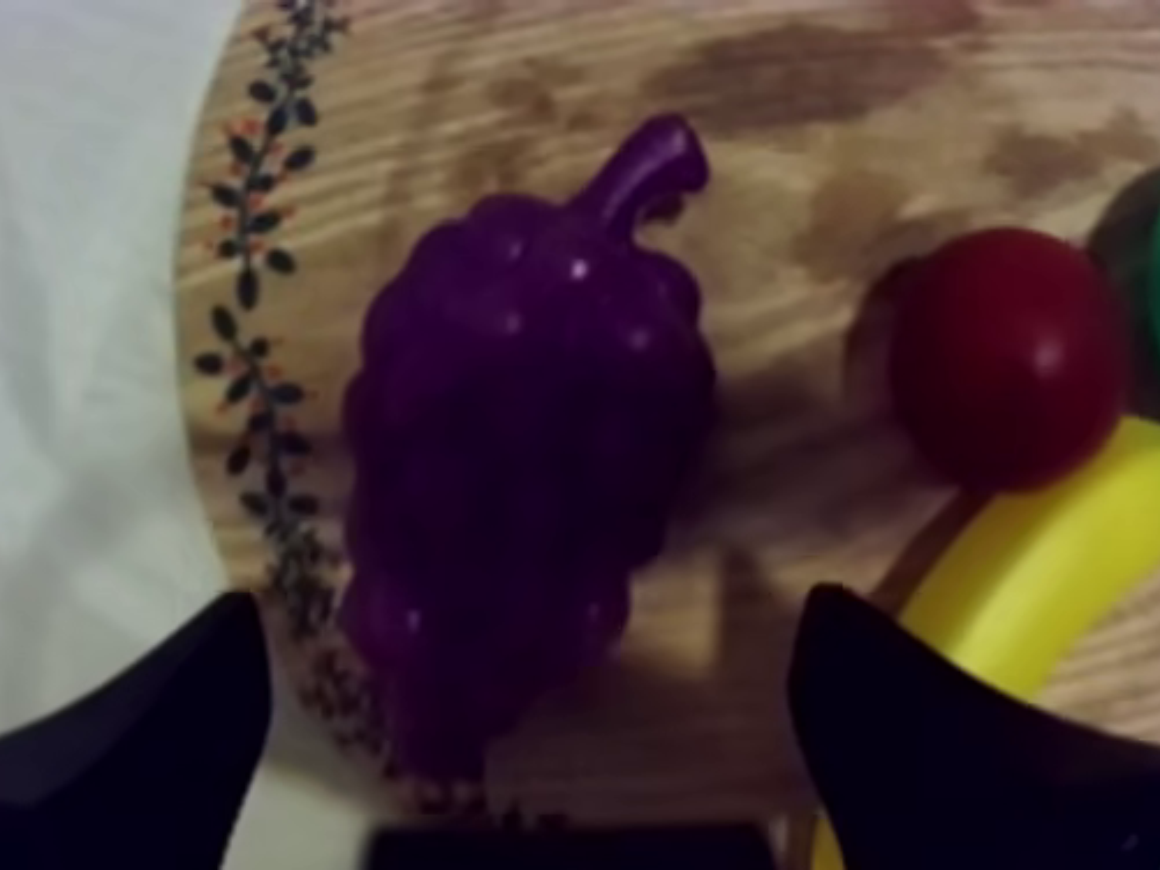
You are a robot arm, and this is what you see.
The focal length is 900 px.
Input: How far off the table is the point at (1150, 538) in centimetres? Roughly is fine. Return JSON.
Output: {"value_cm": 3}
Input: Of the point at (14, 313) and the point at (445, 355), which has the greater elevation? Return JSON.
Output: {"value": "point at (445, 355)"}
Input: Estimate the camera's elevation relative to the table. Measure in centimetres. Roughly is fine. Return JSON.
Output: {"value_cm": 20}
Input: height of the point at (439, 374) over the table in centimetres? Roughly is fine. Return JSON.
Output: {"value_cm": 5}
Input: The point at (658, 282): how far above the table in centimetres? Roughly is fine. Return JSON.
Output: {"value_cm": 5}
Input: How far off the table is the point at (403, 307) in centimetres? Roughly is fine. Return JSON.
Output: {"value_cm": 5}
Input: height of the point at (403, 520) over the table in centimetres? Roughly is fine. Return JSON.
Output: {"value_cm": 5}
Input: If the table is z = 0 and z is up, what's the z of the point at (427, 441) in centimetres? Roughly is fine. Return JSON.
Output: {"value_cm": 5}
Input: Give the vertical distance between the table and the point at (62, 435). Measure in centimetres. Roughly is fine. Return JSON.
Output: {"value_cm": 0}
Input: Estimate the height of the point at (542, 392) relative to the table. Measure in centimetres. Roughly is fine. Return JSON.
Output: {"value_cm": 5}
